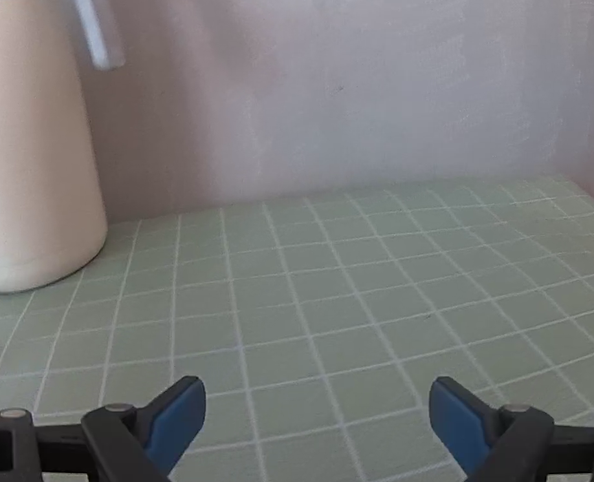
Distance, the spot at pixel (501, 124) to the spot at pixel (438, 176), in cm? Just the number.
8.8

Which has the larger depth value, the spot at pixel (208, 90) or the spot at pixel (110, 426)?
spot at pixel (208, 90)

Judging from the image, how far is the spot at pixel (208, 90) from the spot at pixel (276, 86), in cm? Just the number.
5.9

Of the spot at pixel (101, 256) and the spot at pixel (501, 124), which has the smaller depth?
spot at pixel (101, 256)

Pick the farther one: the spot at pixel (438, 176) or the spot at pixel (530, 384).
spot at pixel (438, 176)

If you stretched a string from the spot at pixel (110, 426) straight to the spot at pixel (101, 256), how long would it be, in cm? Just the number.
28.9

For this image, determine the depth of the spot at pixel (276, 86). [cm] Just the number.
40.9

